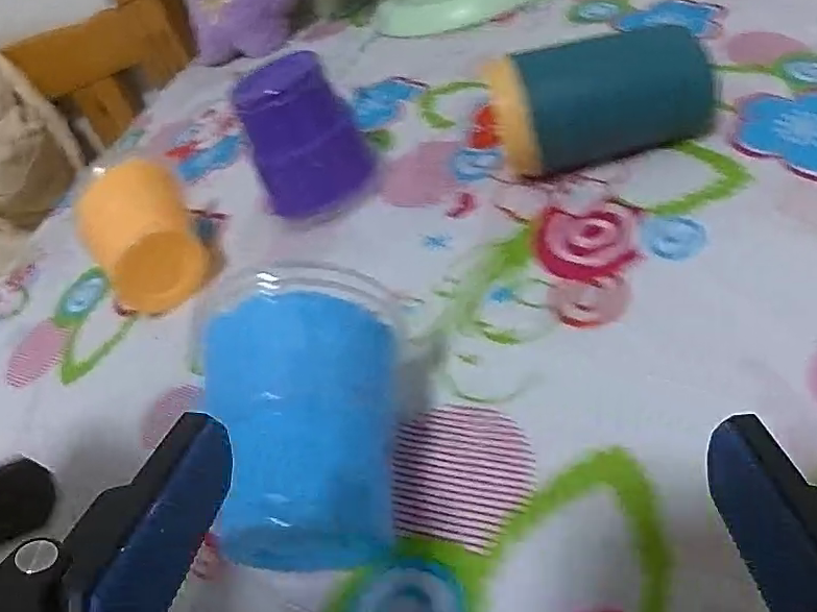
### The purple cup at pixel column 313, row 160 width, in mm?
about 58 mm

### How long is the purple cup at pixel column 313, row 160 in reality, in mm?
about 88 mm

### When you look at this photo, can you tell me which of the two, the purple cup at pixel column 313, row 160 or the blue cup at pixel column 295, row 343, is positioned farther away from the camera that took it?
the purple cup

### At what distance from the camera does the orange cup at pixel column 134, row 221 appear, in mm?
about 302 mm

